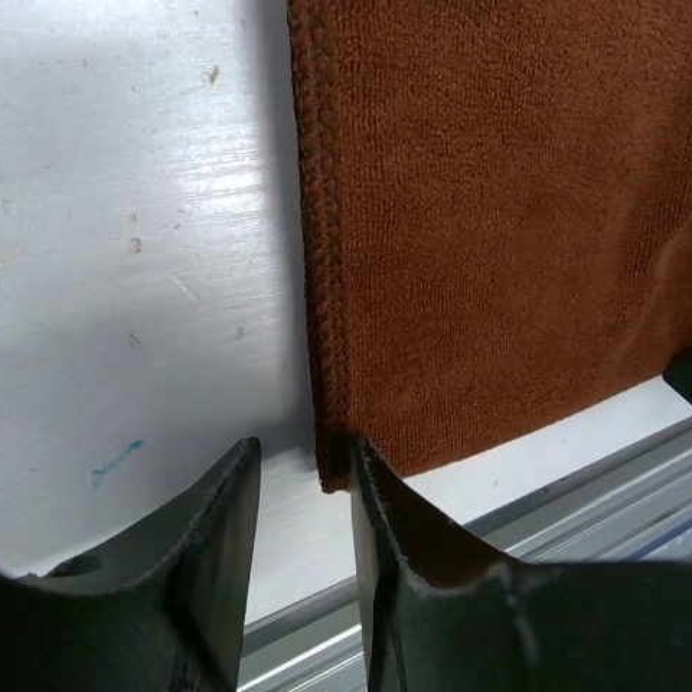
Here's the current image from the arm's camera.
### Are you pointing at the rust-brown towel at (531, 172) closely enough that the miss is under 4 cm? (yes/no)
No

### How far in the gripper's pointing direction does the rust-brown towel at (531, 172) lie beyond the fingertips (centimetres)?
Around 5.1 cm

